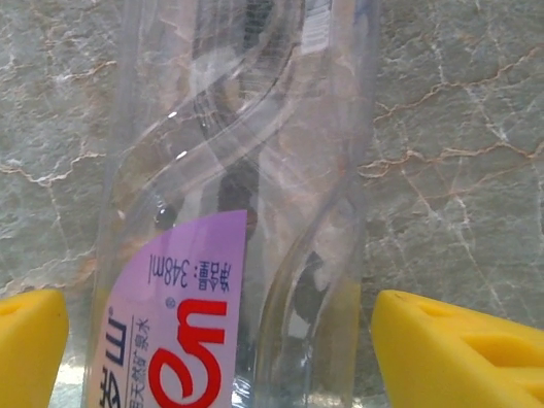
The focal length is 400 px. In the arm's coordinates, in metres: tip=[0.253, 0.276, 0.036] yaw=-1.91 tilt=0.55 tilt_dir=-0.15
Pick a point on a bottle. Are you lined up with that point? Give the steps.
Bottle: at (257, 137)
Going straight down, the gripper lands at: (228, 287)
Error right in the image: about 0.008 m
Error up in the image: about 0.043 m
Image right, in the arm's axes = (cos(yaw), sin(yaw)) = (cos(-1.91), sin(-1.91)) = (-0.333, -0.943)
Image up, in the arm's axes = (-sin(yaw), cos(yaw)) = (0.943, -0.333)
Move = error right * image right + error up * image up = 0.008 * (-0.333, -0.943) + 0.043 * (0.943, -0.333) = (0.038, -0.022) m
Goal = tip + move = (0.253, 0.276) + (0.038, -0.022) = (0.291, 0.254) m
Distance to move = sqrt(0.038^2 + (-0.022)^2) = 0.044 m
Lined up (within 0.02 m)? 0.044 >= 0.02, so no
